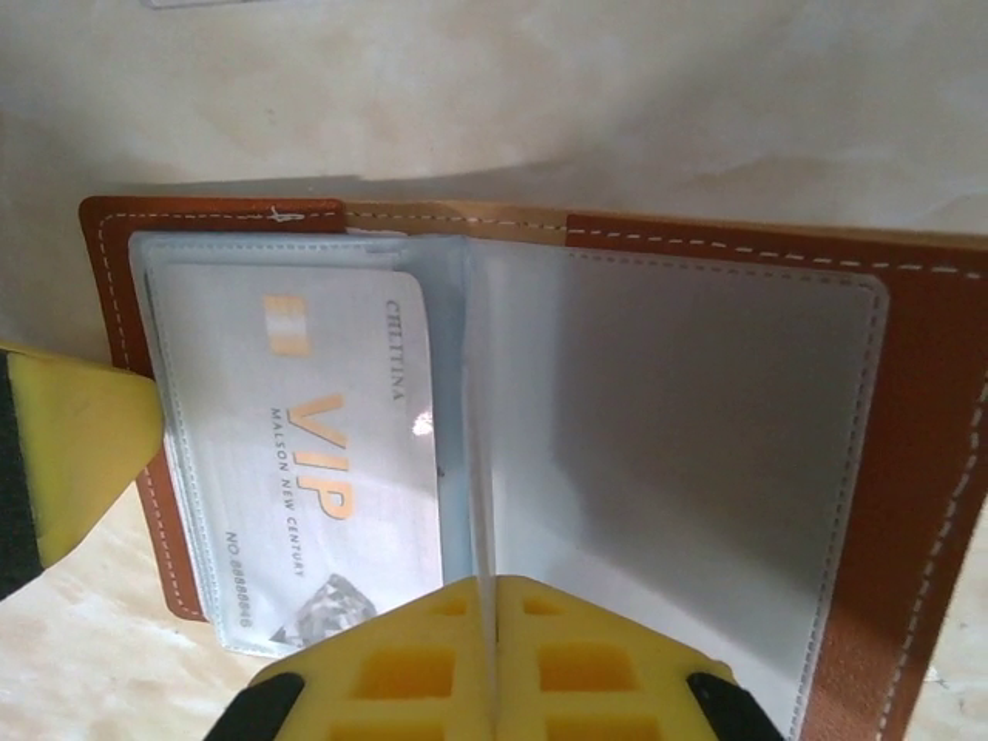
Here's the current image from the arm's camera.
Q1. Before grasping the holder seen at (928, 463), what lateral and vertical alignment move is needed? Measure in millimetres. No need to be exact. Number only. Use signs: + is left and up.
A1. -75, 13

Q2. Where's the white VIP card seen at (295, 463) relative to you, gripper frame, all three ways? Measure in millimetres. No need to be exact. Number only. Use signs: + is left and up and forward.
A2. 42, 1, 38

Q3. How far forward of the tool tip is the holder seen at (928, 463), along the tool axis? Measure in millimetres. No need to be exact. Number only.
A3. 19

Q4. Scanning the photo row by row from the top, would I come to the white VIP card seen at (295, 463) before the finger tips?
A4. yes

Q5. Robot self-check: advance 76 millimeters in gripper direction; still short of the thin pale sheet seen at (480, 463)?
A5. no

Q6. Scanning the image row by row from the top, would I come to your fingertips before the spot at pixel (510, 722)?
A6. yes

